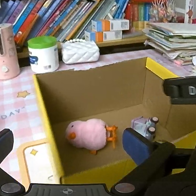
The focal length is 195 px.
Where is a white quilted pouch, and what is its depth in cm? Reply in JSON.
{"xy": [80, 52], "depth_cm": 64.1}
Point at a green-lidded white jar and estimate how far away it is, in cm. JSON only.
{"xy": [42, 54], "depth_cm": 58.0}
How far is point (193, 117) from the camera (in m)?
0.275
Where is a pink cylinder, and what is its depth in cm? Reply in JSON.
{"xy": [3, 51], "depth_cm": 54.9}
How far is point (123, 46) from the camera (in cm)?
79.7
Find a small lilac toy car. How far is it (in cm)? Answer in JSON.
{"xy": [145, 124], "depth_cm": 32.0}
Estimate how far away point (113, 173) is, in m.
0.173
